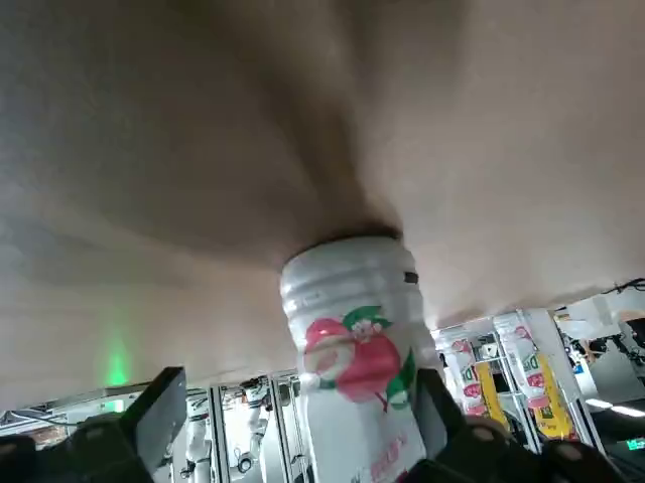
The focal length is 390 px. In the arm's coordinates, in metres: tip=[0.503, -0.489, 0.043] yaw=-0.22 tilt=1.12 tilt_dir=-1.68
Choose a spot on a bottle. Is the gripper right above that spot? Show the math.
Bottle: pixel (353, 306)
Spot straight below the gripper: (303, 373)
Offset right in the image ~ 0.025 m
Offset up in the image ~ 0.010 m
Image right, in the arm's axes = (cos(yaw), sin(yaw)) = (cos(-0.22), sin(-0.22)) = (0.976, -0.218)
Image up, in the arm's axes = (-sin(yaw), cos(yaw)) = (0.218, 0.976)
Move = offset right * image right + offset up * image up = 0.025 * (0.976, -0.218) + 0.010 * (0.218, 0.976) = (0.027, 0.004) m
Goal = tip + move = (0.503, -0.489) + (0.027, 0.004) = (0.530, -0.485) m
Distance to move = sqrt(0.027**2 + 0.004**2) = 0.027 m
Lined up (within 0.02 m)? 0.027 >= 0.02, so no
